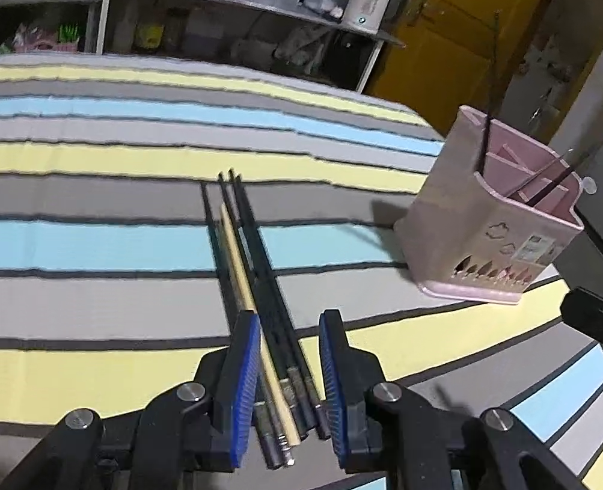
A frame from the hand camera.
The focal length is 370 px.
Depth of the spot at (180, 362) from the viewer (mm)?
Around 198 millimetres.
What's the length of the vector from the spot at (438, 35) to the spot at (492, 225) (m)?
Around 1.542 metres.
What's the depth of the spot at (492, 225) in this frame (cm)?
Around 26.2 centimetres.
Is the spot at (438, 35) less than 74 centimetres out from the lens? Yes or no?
No.
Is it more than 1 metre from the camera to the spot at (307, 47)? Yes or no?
Yes.
